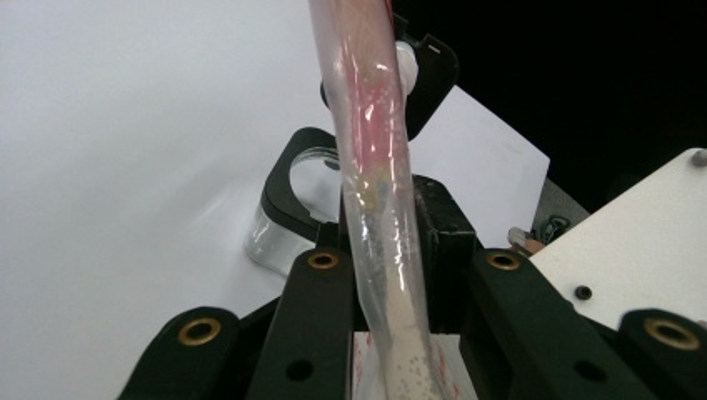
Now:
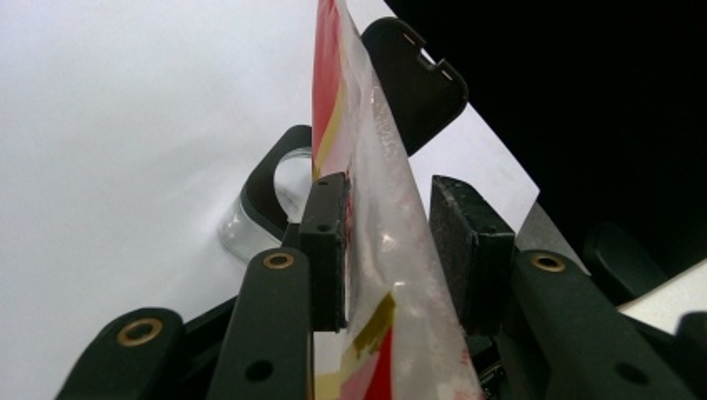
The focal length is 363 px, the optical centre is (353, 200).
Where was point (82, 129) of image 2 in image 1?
[102, 174]
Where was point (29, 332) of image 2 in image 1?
[85, 370]
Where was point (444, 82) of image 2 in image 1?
[433, 56]
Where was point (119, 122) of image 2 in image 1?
[135, 162]
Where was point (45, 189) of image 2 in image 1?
[78, 234]
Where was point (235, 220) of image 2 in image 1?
[262, 232]
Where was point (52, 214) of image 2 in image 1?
[88, 256]
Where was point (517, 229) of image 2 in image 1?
[536, 200]
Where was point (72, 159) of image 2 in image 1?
[98, 203]
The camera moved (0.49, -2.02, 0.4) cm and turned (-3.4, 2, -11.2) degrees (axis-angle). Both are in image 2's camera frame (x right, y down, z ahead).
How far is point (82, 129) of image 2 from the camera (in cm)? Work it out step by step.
Match in image 1: (102, 174)
Lens distortion: small
With the camera's turn undone = (102, 174) rotated by (3.4, -2, 11.2) degrees = (93, 100)
Disparity in y = 100 - 129 = -29 px
Pixels from centre = 100 - 200 = -100 px
Depth = (focal length * move down - pixels from centre * move ahead) / disparity = (363 * (-2.02) - (-100) * 0.4) / (-29) = (-733.26 - (-40)) / (-29) = -693.26 / (-29) = 23.9 cm
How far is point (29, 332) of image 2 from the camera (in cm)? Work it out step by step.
Match in image 1: (85, 370)
Lens distortion: small
With the camera's turn undone = (85, 370) rotated by (3.4, -2, 11.2) degrees = (45, 293)
Disparity in y = 293 - 332 = -39 px
Pixels from centre = 293 - 200 = 93 px
Depth = (focal length * move down - pixels from centre * move ahead) / disparity = (363 * (-2.02) - 93 * 0.4) / (-39) = (-733.26 - 37.2) / (-39) = -770.46 / (-39) = 19.8 cm
